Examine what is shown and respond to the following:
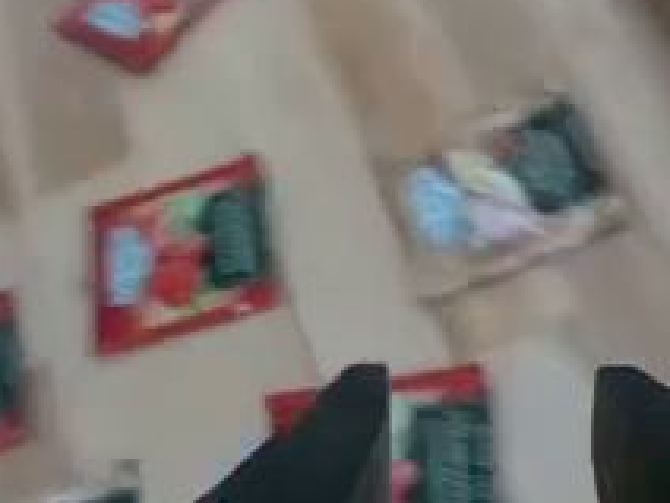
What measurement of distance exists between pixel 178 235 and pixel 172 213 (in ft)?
0.037

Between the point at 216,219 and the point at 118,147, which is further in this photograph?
the point at 118,147

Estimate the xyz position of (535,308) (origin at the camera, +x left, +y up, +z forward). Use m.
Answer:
(-0.067, -0.019, 0.342)

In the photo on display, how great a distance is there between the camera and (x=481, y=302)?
34.9cm

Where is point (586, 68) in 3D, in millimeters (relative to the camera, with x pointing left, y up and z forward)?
(-94, 69, 378)

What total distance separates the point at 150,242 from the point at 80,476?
0.091m

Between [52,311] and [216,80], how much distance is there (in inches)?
4.57

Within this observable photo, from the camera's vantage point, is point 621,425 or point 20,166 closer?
point 621,425

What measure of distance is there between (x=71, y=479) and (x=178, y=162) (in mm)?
131

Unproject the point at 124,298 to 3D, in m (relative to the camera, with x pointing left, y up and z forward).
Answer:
(0.079, -0.018, 0.395)

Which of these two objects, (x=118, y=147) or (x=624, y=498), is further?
(x=118, y=147)

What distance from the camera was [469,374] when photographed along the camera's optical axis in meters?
0.338

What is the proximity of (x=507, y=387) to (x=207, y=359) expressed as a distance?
111mm

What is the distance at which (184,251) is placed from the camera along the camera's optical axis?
39.5cm

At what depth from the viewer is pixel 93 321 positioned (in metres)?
0.397

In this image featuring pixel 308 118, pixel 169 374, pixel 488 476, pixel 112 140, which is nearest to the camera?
pixel 488 476

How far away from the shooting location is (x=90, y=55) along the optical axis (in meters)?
0.468

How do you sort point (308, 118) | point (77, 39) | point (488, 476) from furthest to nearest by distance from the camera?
point (77, 39) → point (308, 118) → point (488, 476)

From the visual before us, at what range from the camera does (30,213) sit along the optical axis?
437 millimetres

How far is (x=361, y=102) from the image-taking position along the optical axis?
1.330 feet

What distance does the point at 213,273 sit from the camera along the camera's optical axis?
38.7 cm

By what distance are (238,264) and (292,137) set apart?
0.191ft

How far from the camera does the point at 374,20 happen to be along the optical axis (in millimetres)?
423
